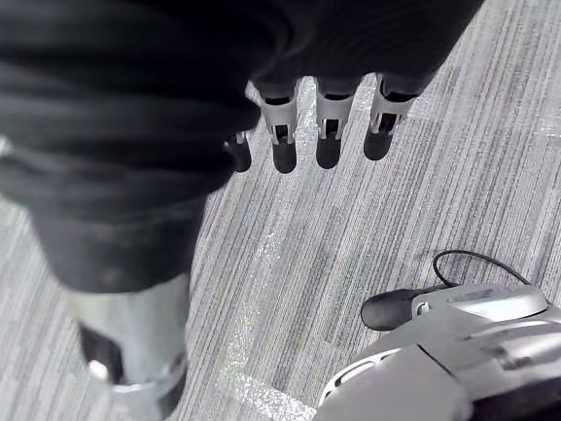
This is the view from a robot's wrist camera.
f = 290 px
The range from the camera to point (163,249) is 6.0 cm.
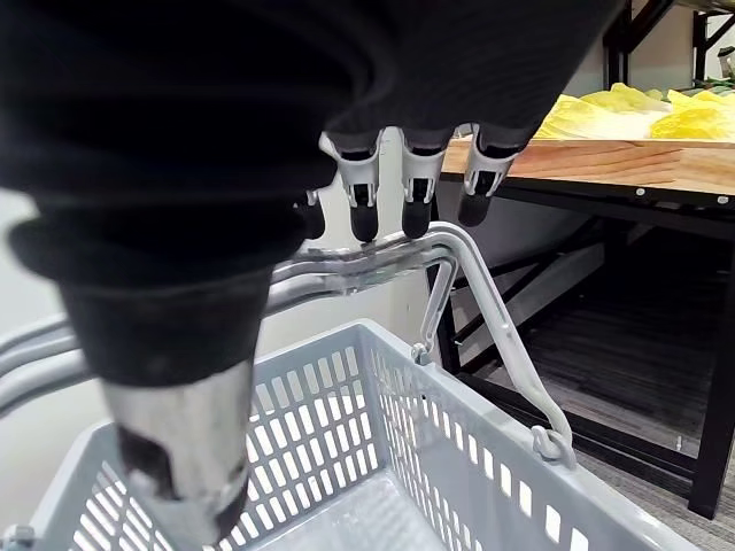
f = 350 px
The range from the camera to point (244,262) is 5.6 cm.
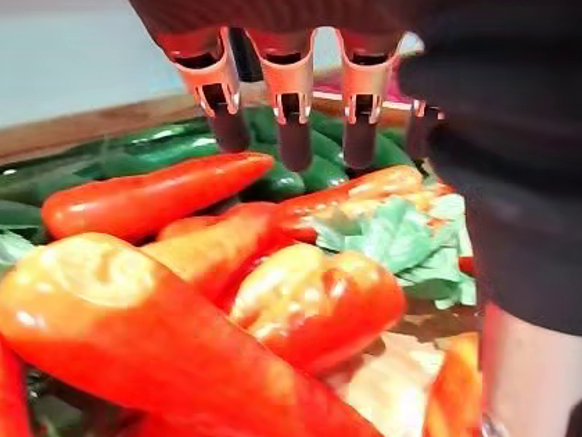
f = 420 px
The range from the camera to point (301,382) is 13.1 cm.
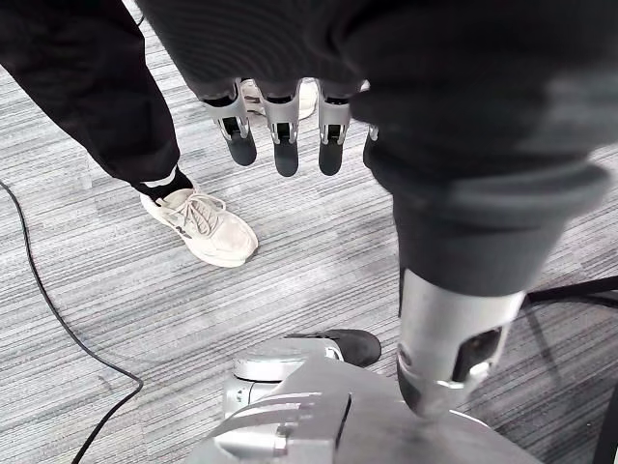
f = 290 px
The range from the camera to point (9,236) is 59.6 cm.
